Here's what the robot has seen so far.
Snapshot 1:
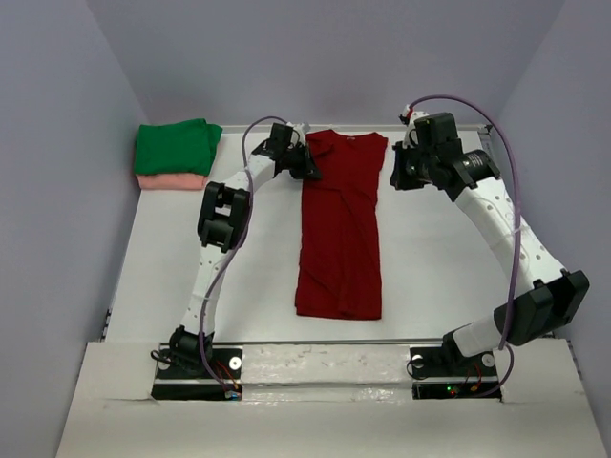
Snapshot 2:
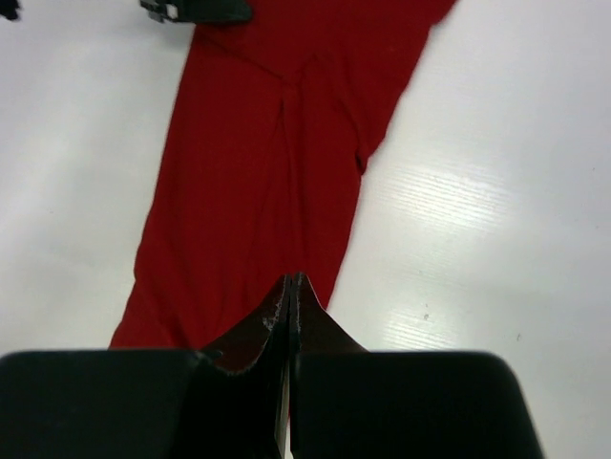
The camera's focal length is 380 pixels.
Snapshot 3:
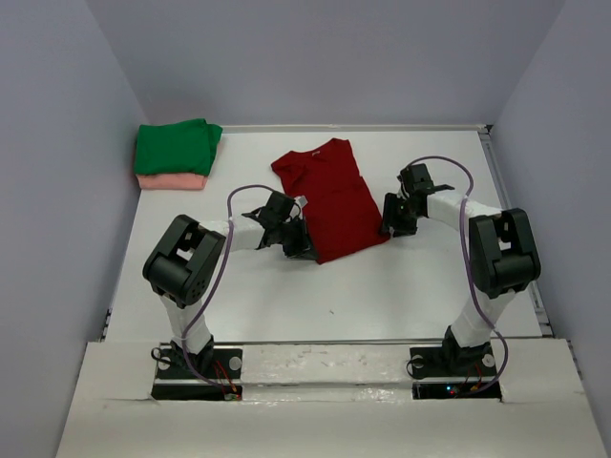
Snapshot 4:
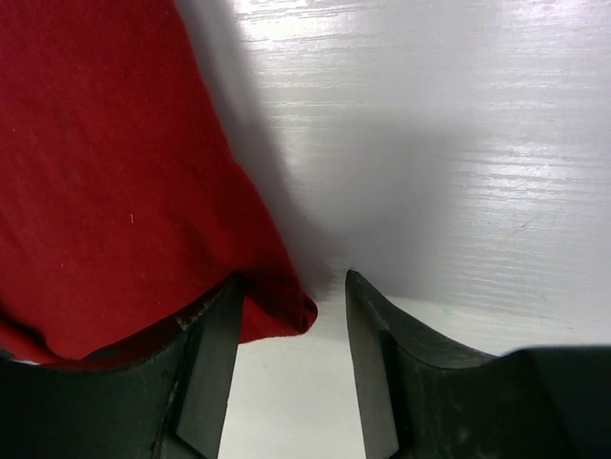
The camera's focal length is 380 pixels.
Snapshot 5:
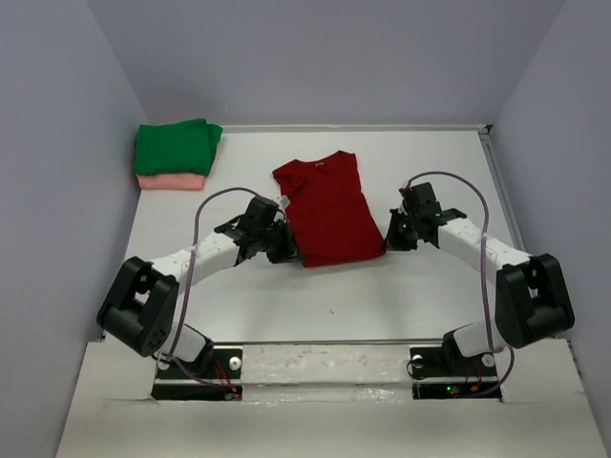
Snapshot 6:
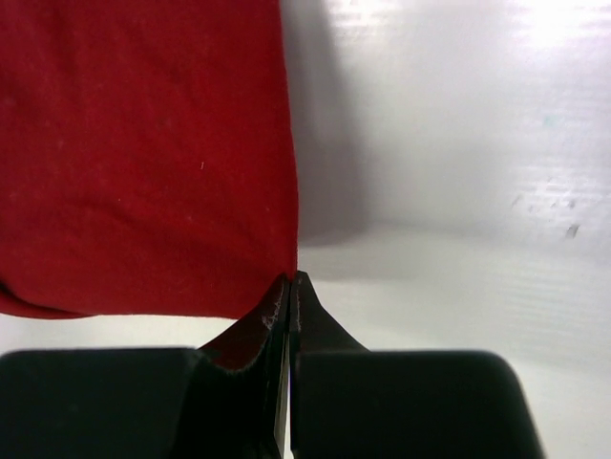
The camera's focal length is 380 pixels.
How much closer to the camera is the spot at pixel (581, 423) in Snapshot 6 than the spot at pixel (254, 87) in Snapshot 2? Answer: 8.0 in.
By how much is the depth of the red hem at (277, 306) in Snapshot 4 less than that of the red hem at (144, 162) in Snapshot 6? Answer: 1.0 in.
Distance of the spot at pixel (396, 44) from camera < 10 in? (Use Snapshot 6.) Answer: Yes.
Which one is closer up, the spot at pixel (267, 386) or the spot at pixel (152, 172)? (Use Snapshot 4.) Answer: The spot at pixel (152, 172).
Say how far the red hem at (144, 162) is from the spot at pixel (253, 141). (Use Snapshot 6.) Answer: 2.4 in.
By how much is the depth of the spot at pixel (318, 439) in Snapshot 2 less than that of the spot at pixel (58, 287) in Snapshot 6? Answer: 8.2 in.
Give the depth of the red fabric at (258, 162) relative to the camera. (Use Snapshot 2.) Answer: 15.3 in.
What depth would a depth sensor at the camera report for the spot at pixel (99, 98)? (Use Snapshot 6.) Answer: 6.8 in.
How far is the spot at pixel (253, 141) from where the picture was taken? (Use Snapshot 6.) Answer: 6.2 in.
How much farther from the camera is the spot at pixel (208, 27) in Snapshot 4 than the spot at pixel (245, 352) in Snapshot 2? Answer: 1.6 in.
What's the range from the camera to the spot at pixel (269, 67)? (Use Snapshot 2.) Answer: 15.0 in.
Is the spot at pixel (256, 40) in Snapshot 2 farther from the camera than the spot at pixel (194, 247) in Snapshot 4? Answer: Yes.
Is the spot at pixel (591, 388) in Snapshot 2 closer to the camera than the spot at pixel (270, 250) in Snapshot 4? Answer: No.
